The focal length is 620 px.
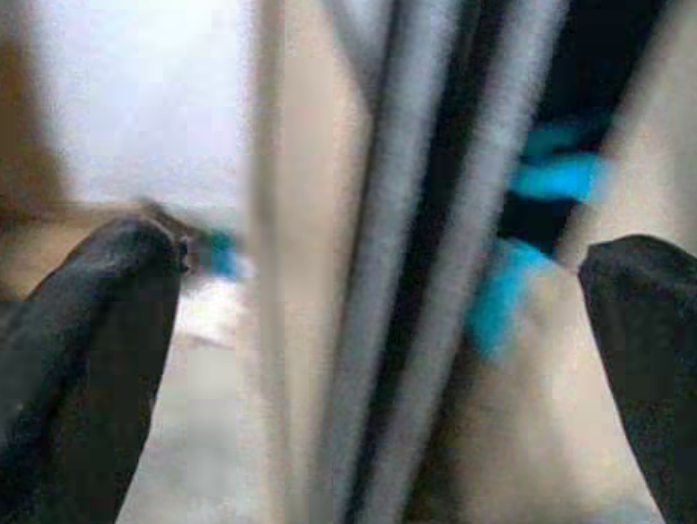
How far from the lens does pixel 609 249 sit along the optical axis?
0.097 metres

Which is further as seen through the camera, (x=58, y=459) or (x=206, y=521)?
(x=206, y=521)

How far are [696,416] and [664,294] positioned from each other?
0.049ft

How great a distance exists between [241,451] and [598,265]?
2.945ft

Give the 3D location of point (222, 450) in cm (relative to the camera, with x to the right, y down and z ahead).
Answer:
(-18.6, 27.6, 92.7)

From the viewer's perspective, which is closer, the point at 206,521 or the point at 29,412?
the point at 29,412

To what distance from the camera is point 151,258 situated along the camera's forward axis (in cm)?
8.6

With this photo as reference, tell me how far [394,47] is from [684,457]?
8.31 inches

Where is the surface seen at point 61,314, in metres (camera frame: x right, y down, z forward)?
(-0.032, 0.006, 0.068)

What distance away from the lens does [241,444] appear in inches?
36.83

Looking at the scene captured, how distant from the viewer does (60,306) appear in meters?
0.069

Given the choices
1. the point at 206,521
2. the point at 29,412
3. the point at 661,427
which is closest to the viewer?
the point at 29,412

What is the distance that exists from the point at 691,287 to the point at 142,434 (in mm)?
75

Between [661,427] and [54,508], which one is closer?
[54,508]

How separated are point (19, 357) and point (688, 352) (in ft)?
0.251

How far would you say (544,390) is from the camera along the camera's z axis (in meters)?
0.474

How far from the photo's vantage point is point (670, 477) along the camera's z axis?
8.3cm

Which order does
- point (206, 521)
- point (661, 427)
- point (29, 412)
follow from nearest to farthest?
1. point (29, 412)
2. point (661, 427)
3. point (206, 521)

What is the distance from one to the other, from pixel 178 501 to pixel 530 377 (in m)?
0.606

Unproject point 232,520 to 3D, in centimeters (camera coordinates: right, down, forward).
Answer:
(-15.9, 35.1, 86.3)

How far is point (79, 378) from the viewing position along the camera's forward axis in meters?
0.064

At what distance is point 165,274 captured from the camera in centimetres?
9.1

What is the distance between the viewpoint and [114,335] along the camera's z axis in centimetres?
7.3
